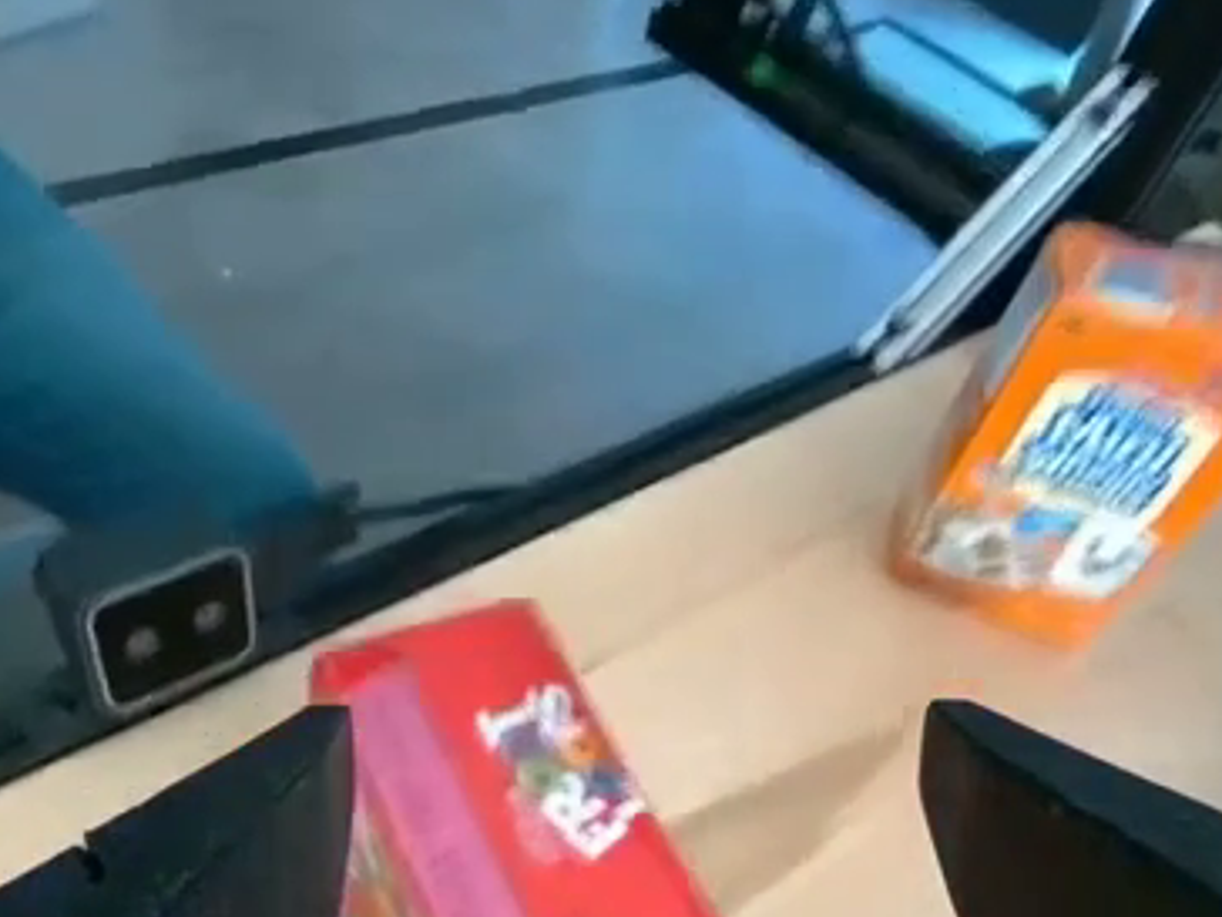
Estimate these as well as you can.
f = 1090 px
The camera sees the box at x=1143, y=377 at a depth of 30.4 cm.
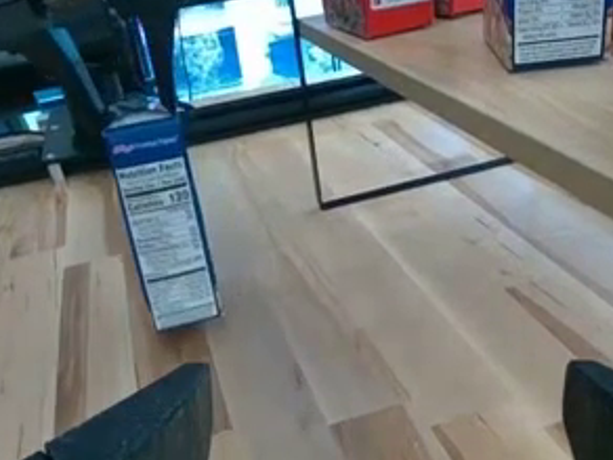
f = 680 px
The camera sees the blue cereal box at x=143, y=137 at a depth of 35.2 cm.
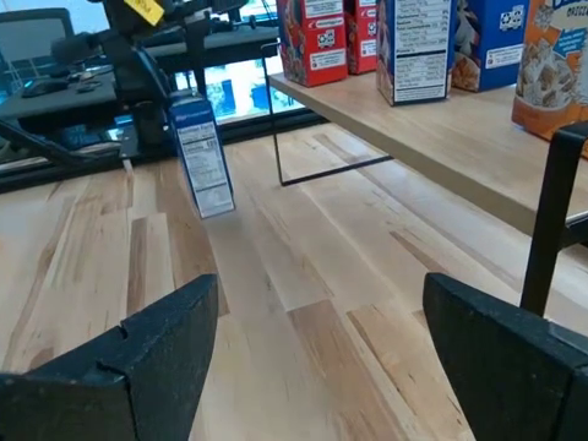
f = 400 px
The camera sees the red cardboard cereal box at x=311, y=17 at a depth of 35.6 cm.
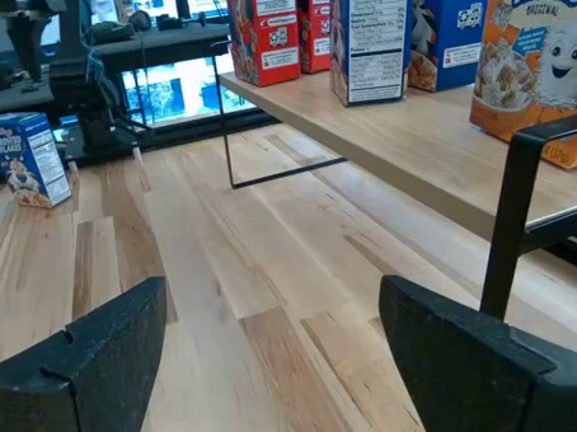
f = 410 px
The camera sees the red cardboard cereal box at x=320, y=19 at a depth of 38.7 cm.
